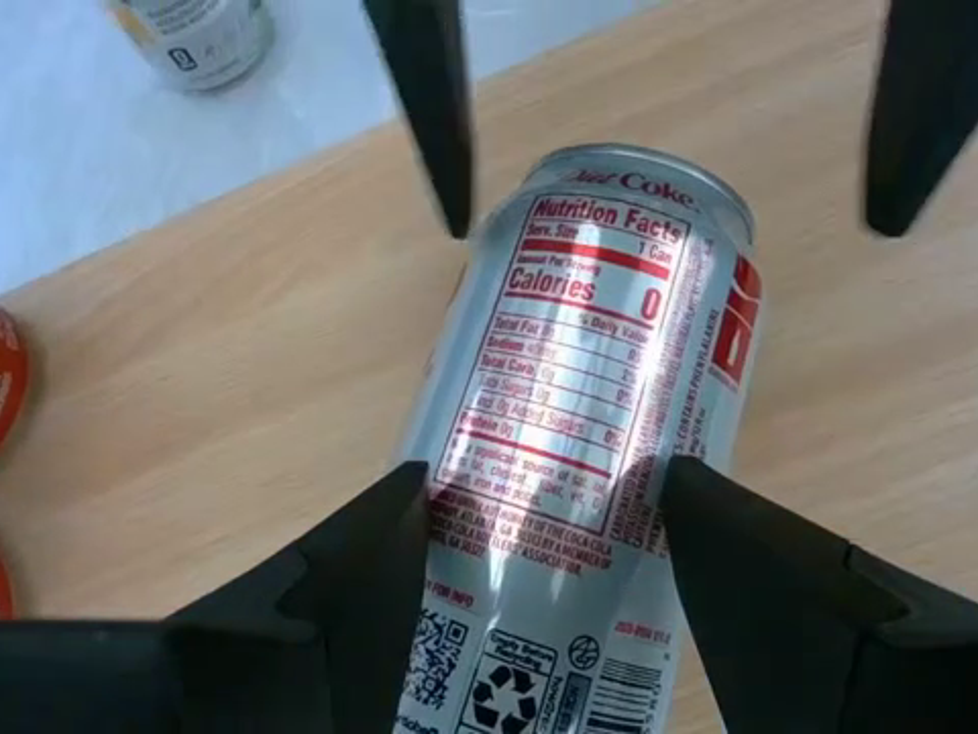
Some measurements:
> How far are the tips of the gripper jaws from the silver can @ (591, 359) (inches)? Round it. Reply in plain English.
The silver can @ (591, 359) is located 1 in from the end effector's fingertips.
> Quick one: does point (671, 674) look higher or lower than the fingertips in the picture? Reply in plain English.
In the picture, point (671, 674) appears lower than the fingertips.
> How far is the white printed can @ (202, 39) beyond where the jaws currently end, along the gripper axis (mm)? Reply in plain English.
The axial distance from the jaws to the white printed can @ (202, 39) is 188 mm.
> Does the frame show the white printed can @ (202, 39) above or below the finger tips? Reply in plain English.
In the frame, the white printed can @ (202, 39) is above the finger tips.
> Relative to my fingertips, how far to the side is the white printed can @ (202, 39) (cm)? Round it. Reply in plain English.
The side offset from the fingertips to the white printed can @ (202, 39) works out to 12 cm left.
